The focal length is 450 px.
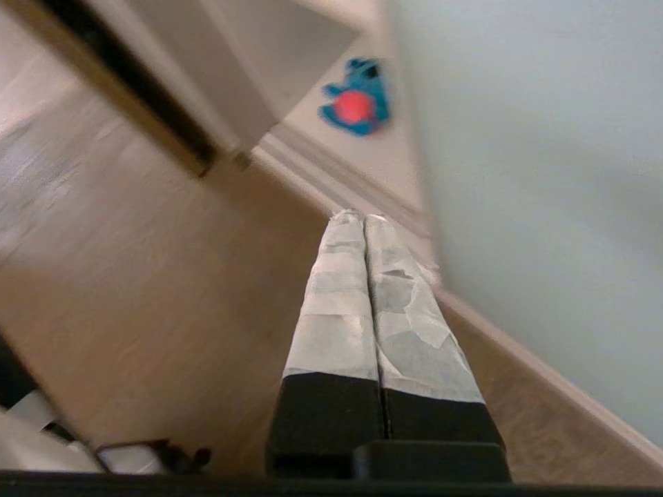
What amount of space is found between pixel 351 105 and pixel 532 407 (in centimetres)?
66.4

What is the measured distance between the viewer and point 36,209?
1309 mm

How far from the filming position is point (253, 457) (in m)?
0.87

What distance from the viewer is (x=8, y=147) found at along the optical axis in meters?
1.46

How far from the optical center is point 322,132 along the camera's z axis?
100.8 centimetres

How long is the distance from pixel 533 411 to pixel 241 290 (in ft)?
2.08

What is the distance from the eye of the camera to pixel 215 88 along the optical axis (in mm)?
863

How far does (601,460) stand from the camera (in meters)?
0.72

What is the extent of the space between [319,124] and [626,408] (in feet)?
2.55

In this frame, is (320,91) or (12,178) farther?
(12,178)

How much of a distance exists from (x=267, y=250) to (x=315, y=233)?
0.12m

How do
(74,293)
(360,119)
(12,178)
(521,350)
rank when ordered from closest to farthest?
(521,350) → (360,119) → (74,293) → (12,178)

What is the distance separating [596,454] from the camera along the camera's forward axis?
2.391 feet

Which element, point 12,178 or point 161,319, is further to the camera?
point 12,178

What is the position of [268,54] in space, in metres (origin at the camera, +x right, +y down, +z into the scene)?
(-0.127, -0.388, 0.886)

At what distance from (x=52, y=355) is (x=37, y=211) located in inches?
18.46

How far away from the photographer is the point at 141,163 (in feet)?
4.10

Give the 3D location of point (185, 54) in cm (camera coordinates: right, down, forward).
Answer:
(-25.9, -34.5, 77.9)

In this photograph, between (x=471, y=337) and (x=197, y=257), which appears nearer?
(x=471, y=337)

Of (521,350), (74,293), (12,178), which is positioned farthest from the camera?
(12,178)

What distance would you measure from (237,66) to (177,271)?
504 millimetres

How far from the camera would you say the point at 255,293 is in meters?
1.00

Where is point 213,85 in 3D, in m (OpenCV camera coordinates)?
(-0.229, -0.317, 0.856)
